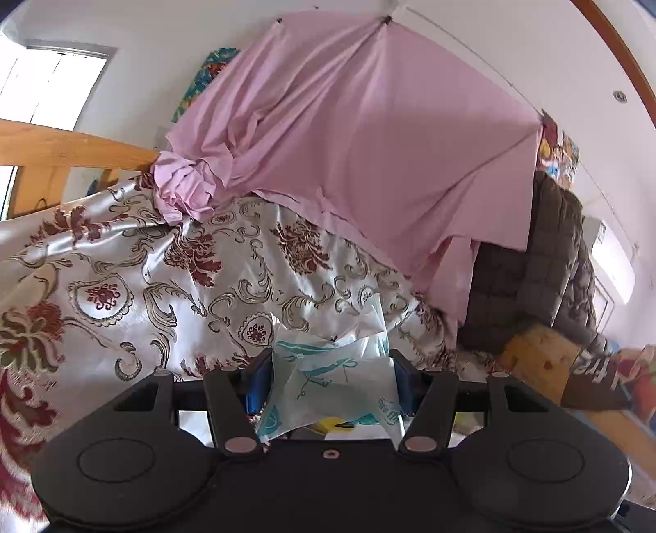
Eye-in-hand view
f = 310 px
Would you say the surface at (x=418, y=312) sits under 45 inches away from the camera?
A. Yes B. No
A
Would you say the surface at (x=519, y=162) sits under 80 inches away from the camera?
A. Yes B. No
A
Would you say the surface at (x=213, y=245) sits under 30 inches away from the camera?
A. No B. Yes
B
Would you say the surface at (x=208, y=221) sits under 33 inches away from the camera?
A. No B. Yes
B
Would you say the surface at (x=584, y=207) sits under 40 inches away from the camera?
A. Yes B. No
B
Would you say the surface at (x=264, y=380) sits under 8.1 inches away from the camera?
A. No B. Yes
B
